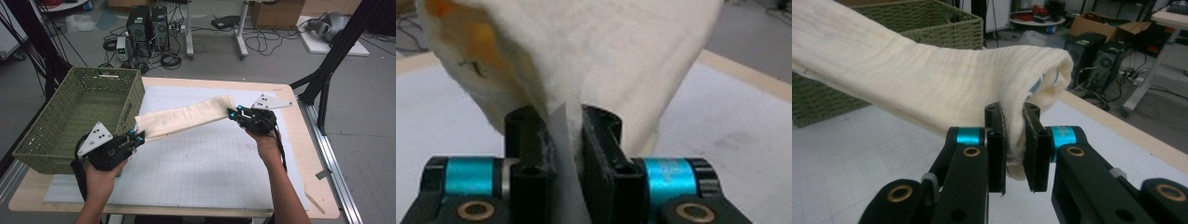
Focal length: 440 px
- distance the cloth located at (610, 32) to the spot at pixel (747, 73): 20.4 inches
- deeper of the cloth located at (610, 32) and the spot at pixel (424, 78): the spot at pixel (424, 78)
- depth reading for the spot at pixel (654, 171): 3.4 inches
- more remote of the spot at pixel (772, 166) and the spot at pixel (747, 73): the spot at pixel (747, 73)
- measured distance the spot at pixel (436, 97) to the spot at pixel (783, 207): 13.5 inches
